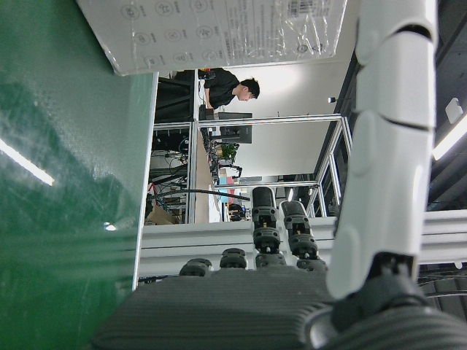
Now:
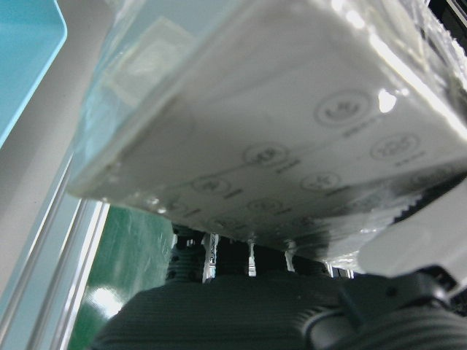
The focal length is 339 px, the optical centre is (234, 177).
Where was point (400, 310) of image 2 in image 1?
on the gripper
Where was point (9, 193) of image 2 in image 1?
out of view
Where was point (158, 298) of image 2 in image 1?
on the gripper
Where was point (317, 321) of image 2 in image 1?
on the gripper
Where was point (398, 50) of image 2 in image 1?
out of view
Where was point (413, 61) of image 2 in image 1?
out of view
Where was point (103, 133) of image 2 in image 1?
out of view
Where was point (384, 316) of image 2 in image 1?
on the gripper
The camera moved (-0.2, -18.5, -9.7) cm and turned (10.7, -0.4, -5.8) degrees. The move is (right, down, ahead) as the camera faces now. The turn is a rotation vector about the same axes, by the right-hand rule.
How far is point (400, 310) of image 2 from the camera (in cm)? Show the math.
In image 1: it moves with the camera, so can't triangulate
Depth ≈ 6.2 cm
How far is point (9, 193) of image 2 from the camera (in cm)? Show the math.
In image 1: out of view, so can't triangulate
Depth ≈ 39.6 cm
